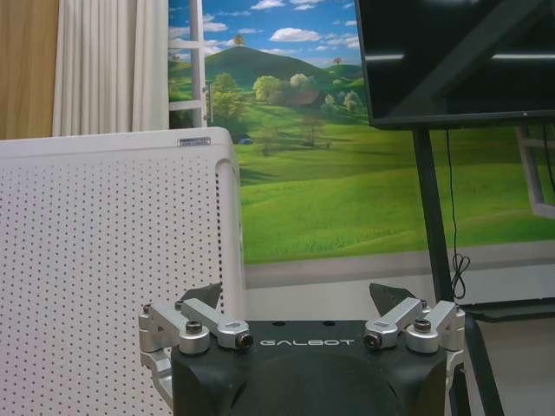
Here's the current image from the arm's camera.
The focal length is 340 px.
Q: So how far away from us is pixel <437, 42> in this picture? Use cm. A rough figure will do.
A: 104cm.
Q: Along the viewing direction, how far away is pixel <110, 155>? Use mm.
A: The depth is 710mm.
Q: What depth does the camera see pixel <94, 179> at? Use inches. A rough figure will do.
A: It's roughly 28in from the lens.
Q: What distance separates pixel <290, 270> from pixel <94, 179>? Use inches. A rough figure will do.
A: I'd say 27in.
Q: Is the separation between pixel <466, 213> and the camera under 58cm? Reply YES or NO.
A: NO
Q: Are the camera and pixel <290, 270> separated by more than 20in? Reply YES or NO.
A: YES
